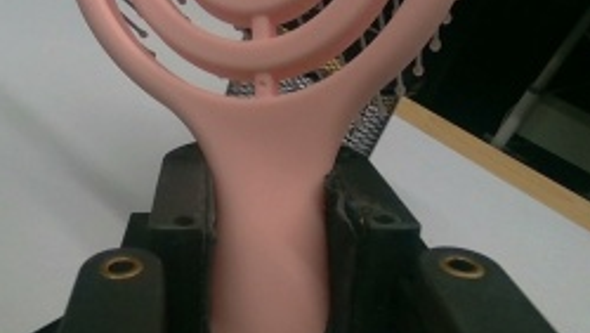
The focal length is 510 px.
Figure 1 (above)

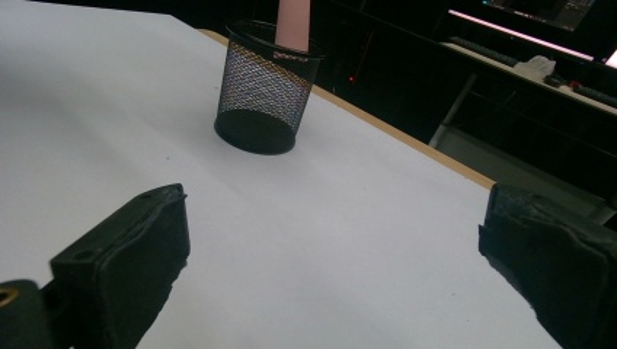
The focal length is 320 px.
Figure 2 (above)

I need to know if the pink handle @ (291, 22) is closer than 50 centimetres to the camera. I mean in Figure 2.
Yes.

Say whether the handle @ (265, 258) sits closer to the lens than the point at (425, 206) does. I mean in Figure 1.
Yes.

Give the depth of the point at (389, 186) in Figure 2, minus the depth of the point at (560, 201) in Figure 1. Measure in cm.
-14.1 centimetres.

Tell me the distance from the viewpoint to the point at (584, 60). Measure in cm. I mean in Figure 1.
160.0 centimetres.

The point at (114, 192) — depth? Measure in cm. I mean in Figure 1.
25.2 centimetres.

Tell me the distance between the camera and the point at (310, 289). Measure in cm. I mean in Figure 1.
7.7 centimetres.

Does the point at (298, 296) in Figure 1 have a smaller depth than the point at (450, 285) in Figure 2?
Yes.

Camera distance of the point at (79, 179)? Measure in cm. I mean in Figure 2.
20.2 centimetres.

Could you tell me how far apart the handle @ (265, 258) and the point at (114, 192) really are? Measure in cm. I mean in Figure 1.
19.8 centimetres.

